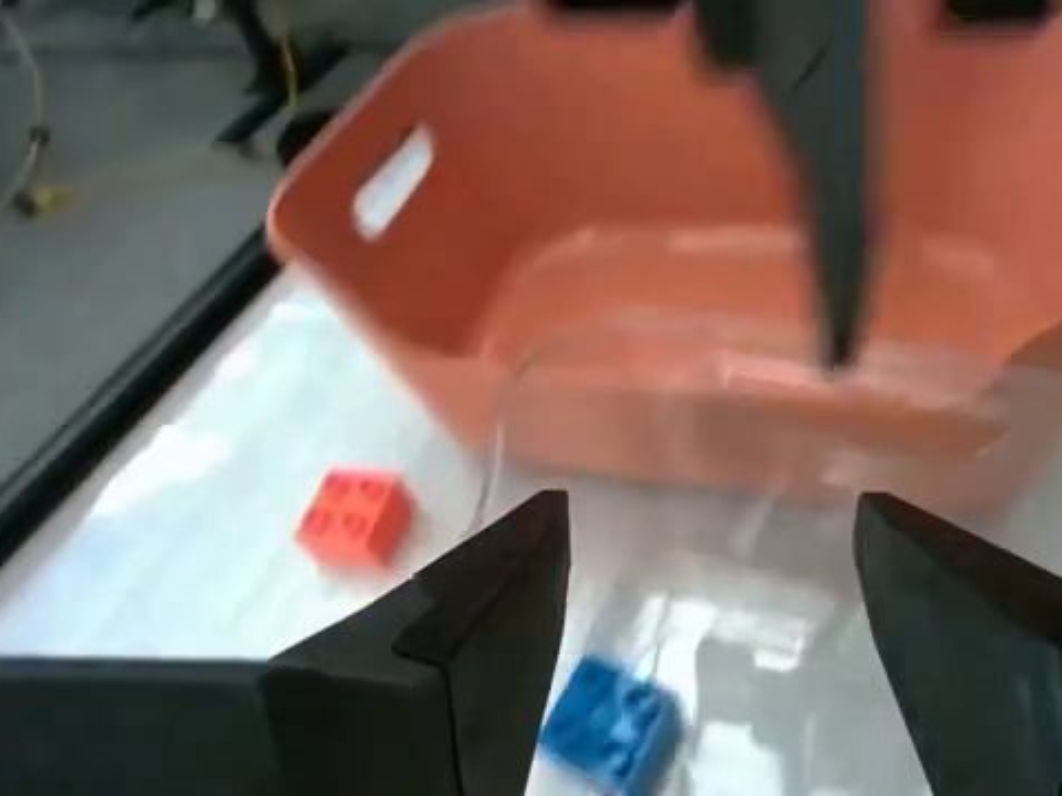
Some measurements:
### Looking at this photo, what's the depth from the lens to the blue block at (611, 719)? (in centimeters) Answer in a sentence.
The camera is separated from the blue block at (611, 719) by 20.9 cm.

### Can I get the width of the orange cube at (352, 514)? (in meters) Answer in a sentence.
The real-world width of the orange cube at (352, 514) is close to 0.041 m.

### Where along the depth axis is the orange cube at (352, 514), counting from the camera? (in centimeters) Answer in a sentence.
The orange cube at (352, 514) appears at a camera distance of 27.3 cm.

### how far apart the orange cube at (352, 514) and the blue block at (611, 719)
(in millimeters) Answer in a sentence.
Taking depth into account, the orange cube at (352, 514) and the blue block at (611, 719) are 130 mm apart.

